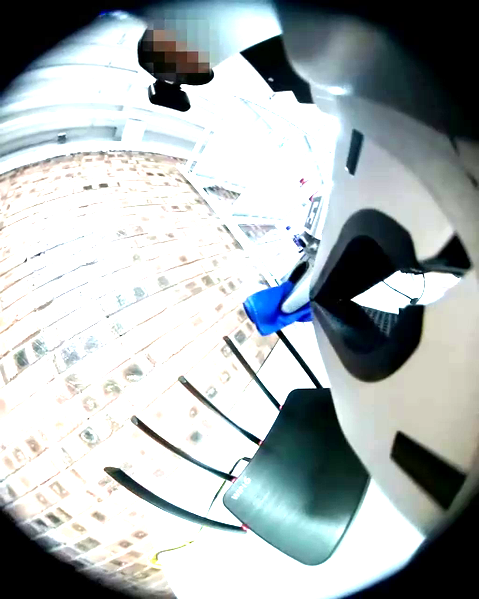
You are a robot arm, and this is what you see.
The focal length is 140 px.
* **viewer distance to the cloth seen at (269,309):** 23 centimeters
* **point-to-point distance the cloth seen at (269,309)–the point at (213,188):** 121 centimeters
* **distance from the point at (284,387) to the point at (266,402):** 7 centimeters
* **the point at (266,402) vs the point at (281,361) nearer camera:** the point at (266,402)
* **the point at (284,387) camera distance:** 36 centimeters
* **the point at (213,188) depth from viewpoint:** 97 centimeters
